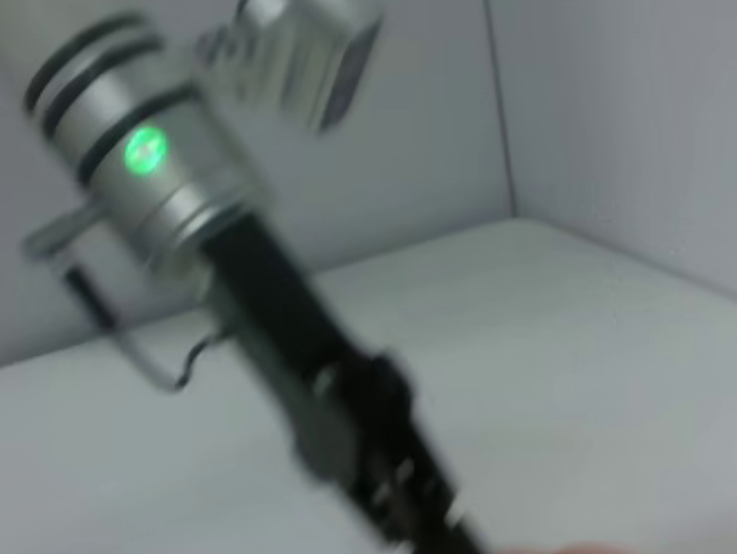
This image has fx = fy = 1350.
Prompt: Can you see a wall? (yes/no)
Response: Yes

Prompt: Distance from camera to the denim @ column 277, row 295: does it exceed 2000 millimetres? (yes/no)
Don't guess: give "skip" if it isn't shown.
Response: skip

